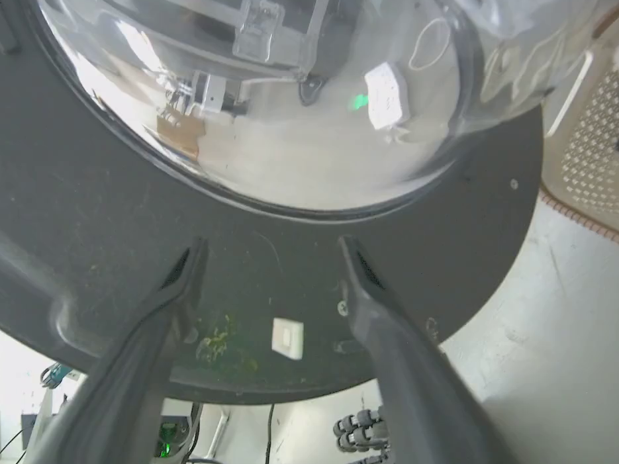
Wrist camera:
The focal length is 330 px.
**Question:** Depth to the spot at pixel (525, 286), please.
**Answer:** Around 529 mm.

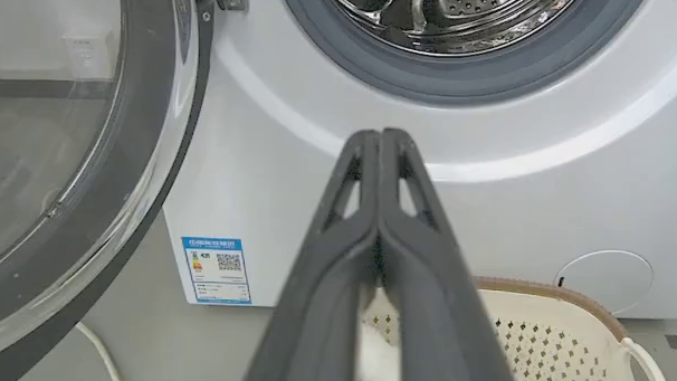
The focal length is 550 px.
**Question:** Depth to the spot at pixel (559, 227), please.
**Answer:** Around 575 mm.

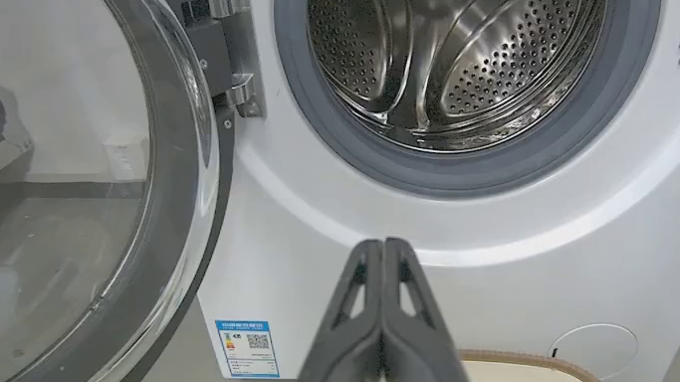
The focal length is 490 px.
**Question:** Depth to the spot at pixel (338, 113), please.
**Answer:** Around 490 mm.

